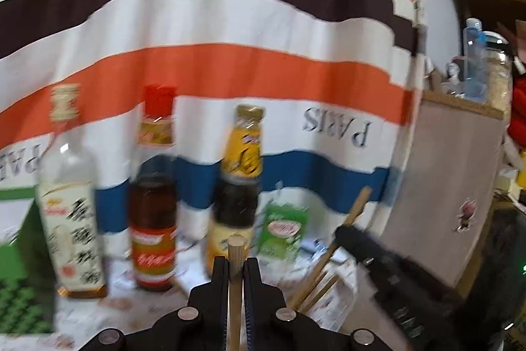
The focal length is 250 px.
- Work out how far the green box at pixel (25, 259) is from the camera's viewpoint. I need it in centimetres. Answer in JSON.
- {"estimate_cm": 17.5}
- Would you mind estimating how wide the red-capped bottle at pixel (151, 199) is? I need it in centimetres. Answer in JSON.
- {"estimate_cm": 5.2}
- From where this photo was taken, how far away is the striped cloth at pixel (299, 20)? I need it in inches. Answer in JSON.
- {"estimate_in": 10.3}
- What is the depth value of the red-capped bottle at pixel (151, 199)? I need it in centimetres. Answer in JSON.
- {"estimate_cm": 26.8}
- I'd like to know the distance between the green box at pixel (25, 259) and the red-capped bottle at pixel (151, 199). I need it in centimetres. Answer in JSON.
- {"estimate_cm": 15.2}
